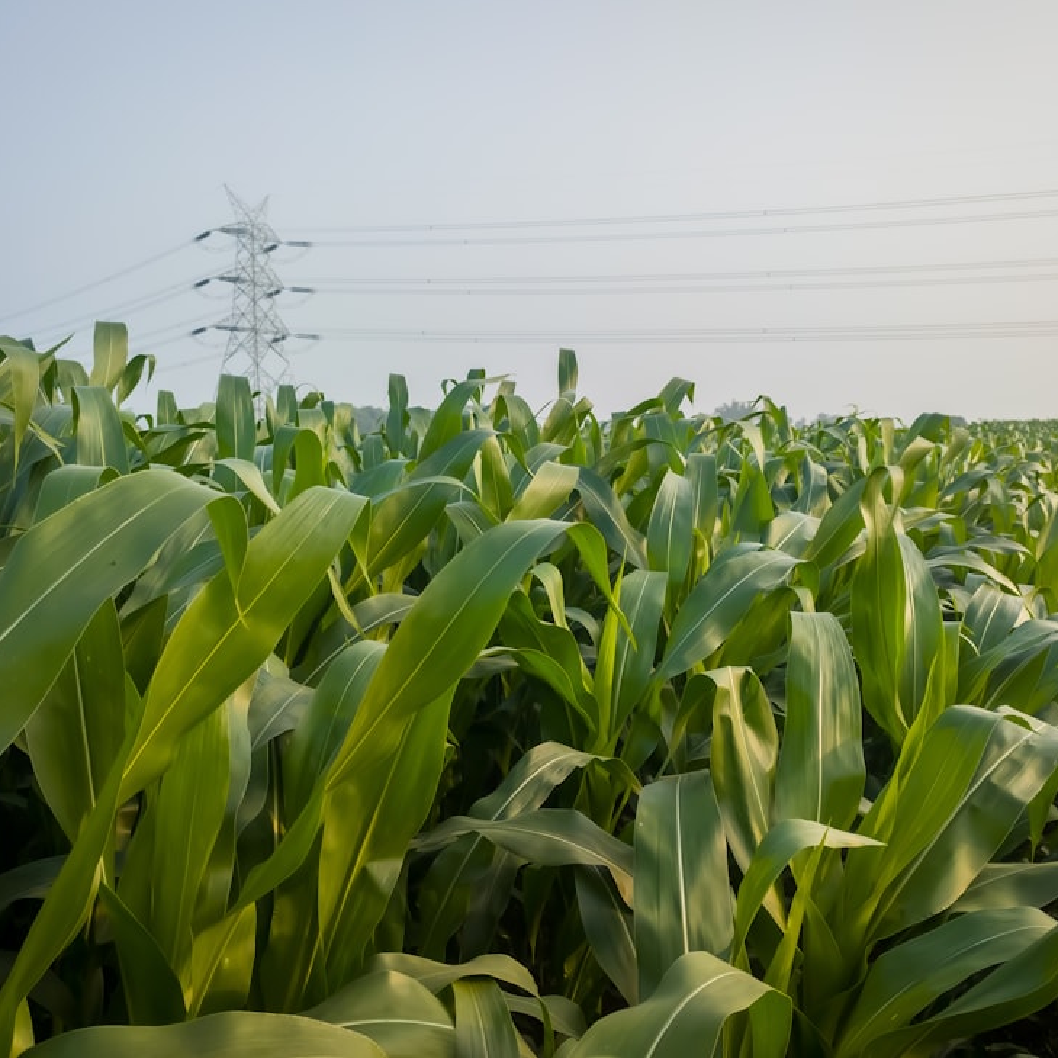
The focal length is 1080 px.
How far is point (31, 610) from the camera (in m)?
0.85
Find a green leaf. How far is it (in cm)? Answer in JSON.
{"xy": [894, 617], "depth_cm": 152.3}
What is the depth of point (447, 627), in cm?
101.6
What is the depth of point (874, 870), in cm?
127.0
